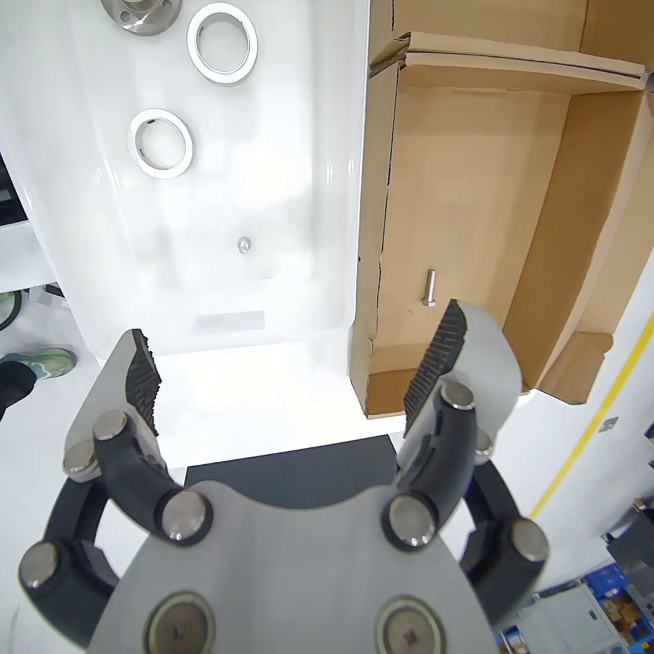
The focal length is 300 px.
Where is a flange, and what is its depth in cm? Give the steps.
Pixel: (142, 7)
Edges: (108, 14), (178, 14)
Size in pixels = 178 - 108 = 70 px
Physical size ~ 4.7 cm
Distance from the camera = focal length * physical size / size in pixels = 300 * 4.7 / 70 = 20.1 cm
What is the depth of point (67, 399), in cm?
111.1
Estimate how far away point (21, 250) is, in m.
0.572
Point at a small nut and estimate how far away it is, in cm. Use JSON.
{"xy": [245, 243], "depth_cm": 28.4}
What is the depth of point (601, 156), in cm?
24.7
